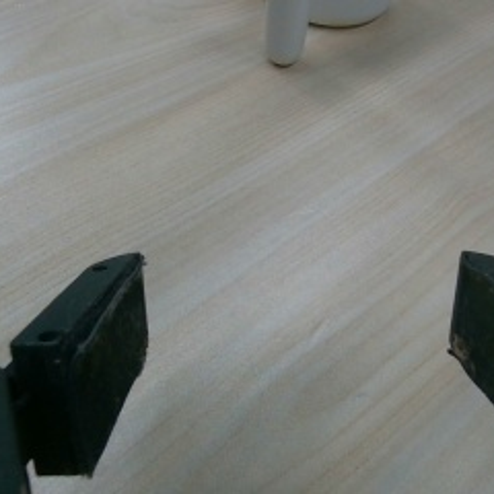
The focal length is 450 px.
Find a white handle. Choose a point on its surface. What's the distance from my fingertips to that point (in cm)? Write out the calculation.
Where the fingertips would meet: at (303, 276), depth ≈ 11.4 cm
White handle: at (283, 40), depth ≈ 19.5 cm
Forward = object depth - fingertip depth = 19.5 - 11.4 = 8.1 cm
Right of the fingertips ≈ -0.2 cm
Down from the fingertips ≈ -9.8 cm
Distance = √(forward² + right² + down²) = √(8.1² + (-0.2)² + (-9.8)²) = 12.7 cm
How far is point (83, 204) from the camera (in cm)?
15.5
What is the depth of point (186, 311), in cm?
13.7
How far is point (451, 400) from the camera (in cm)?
12.9
